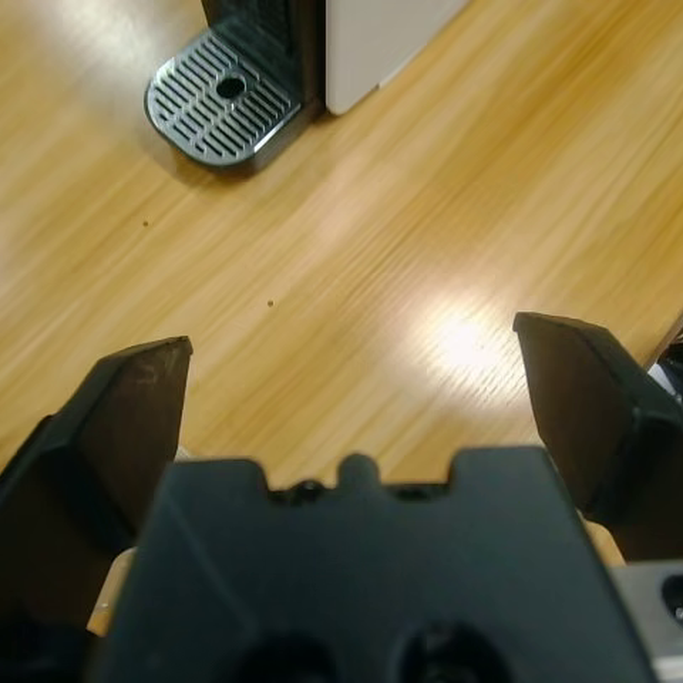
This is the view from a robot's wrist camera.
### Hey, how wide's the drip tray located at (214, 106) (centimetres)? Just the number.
8.8

